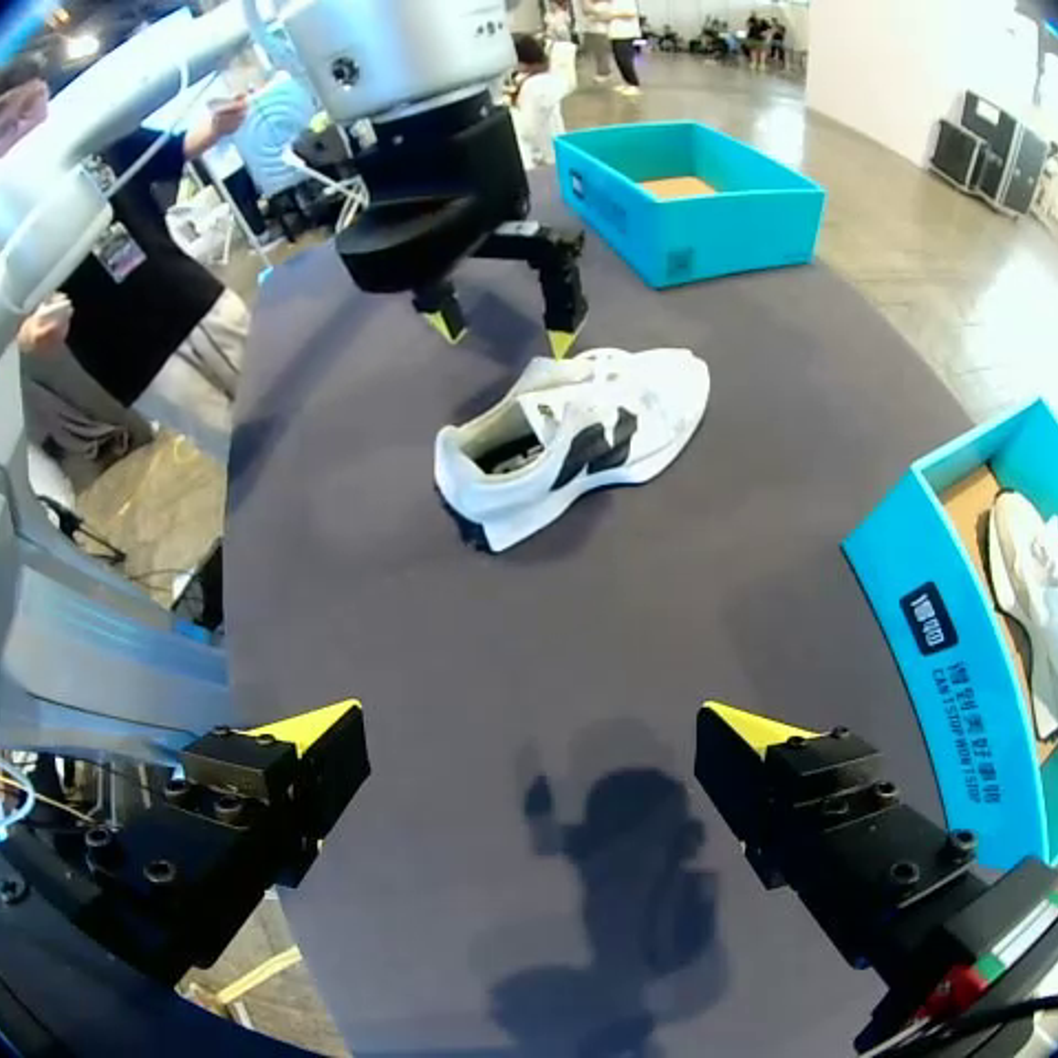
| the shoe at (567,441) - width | 0.132 m. |
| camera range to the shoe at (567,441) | 0.367 m. |
